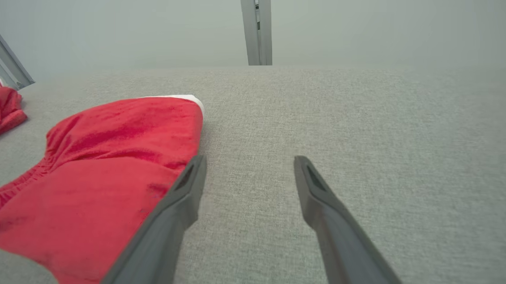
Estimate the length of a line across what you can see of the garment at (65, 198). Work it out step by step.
True size ~ 14.2 cm
Endpoints: (22, 255), (141, 98)
Size in pixels = sqrt((141 - 22)**2 + (255 - 98)**2) = 197 px
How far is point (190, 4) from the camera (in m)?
0.60
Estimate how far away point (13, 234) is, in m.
0.14
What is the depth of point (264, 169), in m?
0.19
